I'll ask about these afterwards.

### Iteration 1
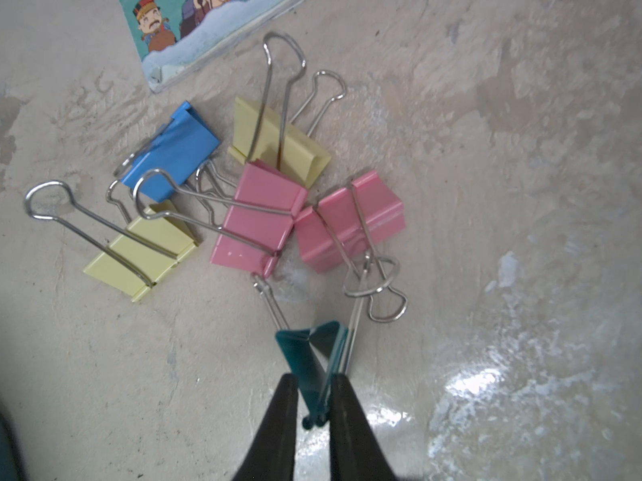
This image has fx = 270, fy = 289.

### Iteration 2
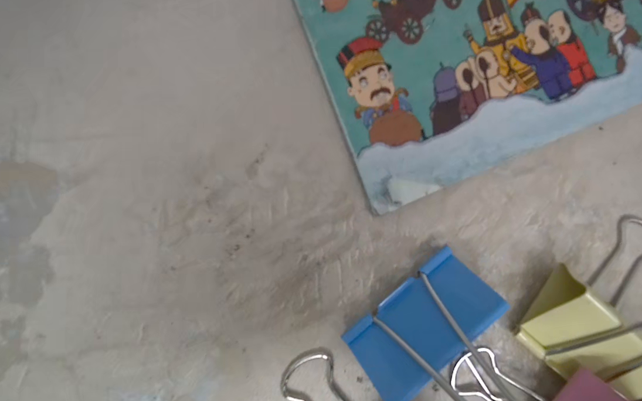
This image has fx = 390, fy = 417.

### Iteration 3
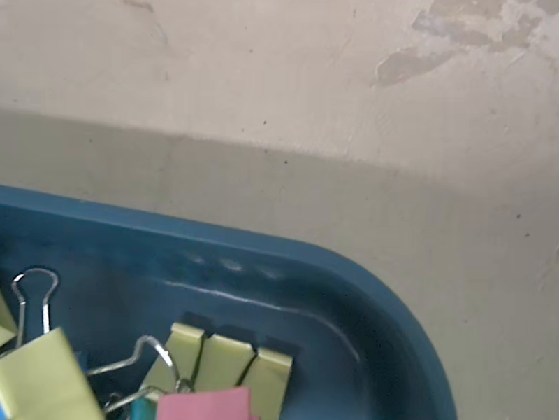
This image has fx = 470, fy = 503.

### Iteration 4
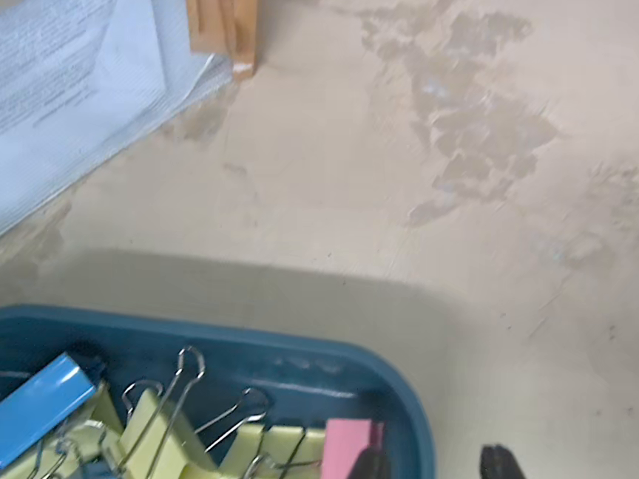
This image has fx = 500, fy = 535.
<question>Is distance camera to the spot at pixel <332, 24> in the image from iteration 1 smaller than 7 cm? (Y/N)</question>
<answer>N.</answer>
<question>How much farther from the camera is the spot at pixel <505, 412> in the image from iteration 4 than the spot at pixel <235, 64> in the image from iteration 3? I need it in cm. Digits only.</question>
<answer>4.3</answer>
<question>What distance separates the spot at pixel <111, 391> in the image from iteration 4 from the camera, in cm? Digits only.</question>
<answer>32.2</answer>
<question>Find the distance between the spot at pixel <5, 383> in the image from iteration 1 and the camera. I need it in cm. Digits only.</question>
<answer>17.5</answer>
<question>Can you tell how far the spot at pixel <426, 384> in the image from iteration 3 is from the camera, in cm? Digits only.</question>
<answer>12.6</answer>
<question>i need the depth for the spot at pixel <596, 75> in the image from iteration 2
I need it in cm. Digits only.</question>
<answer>15.0</answer>
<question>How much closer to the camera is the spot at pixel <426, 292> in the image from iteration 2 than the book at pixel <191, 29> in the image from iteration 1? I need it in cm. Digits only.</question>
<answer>3.0</answer>
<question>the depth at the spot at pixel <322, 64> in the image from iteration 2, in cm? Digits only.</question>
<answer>15.3</answer>
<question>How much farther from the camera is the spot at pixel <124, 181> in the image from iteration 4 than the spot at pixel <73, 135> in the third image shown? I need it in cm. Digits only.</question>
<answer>14.8</answer>
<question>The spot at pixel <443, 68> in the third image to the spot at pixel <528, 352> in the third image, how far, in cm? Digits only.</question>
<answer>11.4</answer>
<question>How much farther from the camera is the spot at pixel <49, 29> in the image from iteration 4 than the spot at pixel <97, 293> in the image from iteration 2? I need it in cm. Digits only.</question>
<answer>27.7</answer>
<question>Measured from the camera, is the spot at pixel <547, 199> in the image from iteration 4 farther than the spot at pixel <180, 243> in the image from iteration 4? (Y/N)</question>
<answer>N.</answer>
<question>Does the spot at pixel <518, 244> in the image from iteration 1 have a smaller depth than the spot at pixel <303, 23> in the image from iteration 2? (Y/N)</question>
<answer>Y.</answer>
